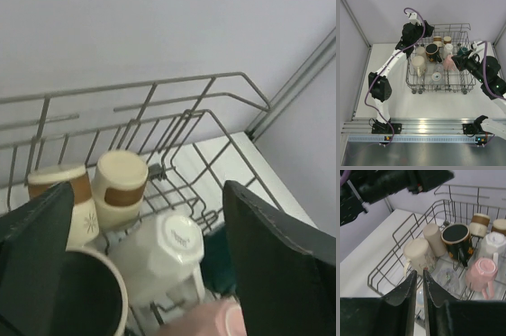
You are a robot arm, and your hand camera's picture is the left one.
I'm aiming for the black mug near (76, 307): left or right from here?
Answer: left
